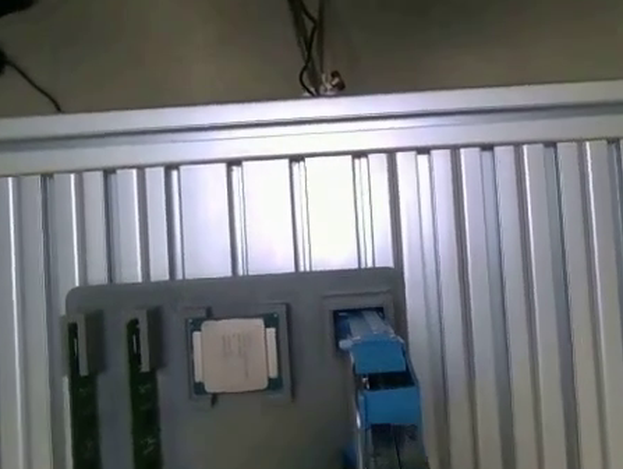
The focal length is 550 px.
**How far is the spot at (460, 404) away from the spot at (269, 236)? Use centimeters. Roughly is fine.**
That's roughly 16 cm.

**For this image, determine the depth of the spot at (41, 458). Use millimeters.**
Close to 347 mm.

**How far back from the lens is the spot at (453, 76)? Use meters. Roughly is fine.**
Close to 1.15 m.

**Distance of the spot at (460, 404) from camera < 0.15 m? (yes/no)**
no

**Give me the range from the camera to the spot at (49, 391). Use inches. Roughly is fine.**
Roughly 14 in from the viewpoint.

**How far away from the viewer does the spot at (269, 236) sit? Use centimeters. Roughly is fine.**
It's about 34 cm away.

